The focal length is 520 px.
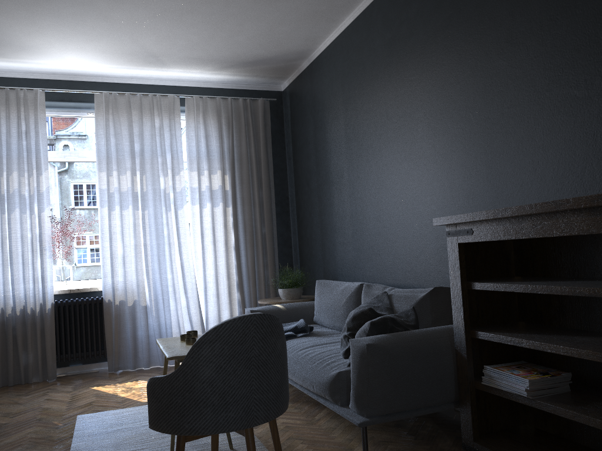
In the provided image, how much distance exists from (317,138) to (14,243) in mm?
3027

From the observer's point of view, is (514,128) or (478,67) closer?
(514,128)

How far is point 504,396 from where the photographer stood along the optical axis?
2.32 meters

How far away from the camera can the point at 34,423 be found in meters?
3.56

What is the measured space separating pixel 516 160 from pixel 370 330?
117 cm

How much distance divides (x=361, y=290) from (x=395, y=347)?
4.18 ft

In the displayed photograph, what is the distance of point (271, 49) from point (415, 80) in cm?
192

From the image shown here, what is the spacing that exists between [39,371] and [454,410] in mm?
3741

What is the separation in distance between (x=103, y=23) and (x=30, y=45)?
0.82 m

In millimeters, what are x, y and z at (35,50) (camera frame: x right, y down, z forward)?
(-2368, -1635, 4651)

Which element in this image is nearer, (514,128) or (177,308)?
(514,128)

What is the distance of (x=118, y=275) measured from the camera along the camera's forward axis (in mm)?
5140

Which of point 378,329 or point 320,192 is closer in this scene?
point 378,329

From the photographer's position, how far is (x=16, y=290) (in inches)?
190

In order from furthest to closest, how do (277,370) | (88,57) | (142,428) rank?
(88,57) → (142,428) → (277,370)

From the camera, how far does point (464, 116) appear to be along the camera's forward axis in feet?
10.1

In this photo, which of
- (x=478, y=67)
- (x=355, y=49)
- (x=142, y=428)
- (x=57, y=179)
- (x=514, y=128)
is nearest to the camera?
(x=514, y=128)

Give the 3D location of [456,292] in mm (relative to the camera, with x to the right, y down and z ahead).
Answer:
(760, 288, 2547)

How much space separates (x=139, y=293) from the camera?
5193 millimetres

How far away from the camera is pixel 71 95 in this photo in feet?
17.3

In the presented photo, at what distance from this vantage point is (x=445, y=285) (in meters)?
3.33

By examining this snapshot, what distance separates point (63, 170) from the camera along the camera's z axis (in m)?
5.41

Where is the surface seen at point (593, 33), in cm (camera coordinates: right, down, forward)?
(127, -87, 226)
